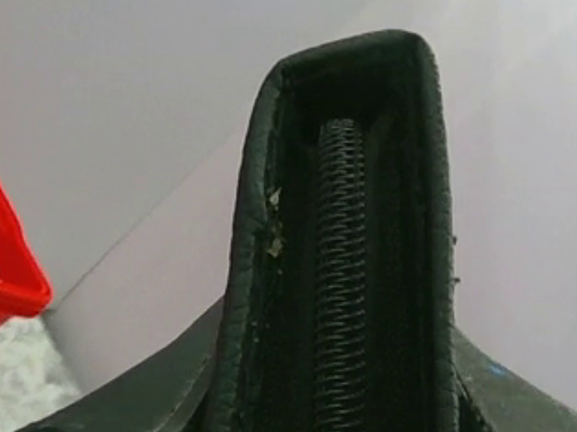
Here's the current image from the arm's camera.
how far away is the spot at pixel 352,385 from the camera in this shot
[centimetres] 8.8 cm
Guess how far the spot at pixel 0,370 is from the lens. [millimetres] 945 mm
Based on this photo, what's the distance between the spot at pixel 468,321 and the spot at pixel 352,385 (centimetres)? 80.7 cm
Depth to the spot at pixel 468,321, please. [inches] 33.8 in
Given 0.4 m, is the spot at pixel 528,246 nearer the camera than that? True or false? False
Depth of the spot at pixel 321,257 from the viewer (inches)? 3.7 in
